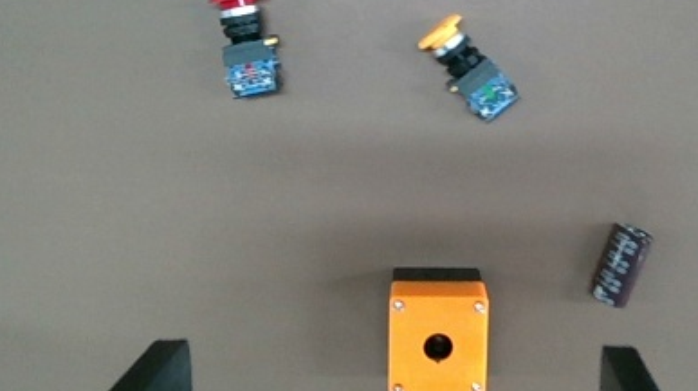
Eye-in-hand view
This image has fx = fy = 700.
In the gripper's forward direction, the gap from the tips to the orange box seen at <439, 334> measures 0.344 metres.
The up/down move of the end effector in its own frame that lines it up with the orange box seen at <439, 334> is 0.150 metres down.
